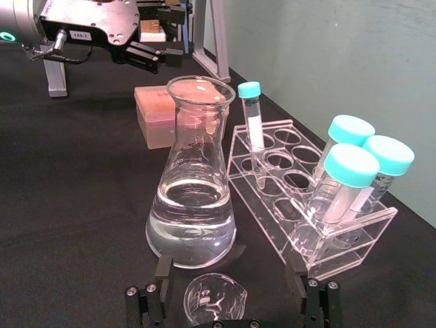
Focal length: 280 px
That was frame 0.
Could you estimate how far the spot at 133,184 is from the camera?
0.320m
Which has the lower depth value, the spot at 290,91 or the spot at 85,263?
The spot at 85,263
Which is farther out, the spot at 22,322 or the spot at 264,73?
The spot at 264,73
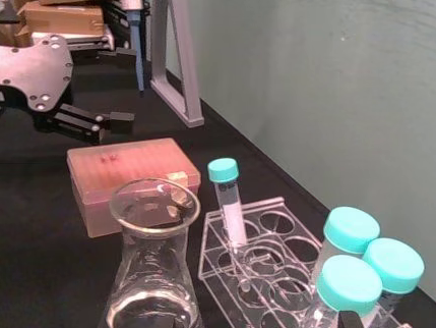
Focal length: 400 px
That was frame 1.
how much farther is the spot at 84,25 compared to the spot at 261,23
0.607m
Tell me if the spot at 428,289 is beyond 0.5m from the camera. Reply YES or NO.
YES
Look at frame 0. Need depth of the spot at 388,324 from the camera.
0.225m
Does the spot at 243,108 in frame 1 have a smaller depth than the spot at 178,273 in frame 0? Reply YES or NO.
NO
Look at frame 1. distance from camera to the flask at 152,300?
0.222m
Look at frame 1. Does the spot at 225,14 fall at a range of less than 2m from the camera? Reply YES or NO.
YES
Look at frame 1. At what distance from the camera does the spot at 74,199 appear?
0.435m
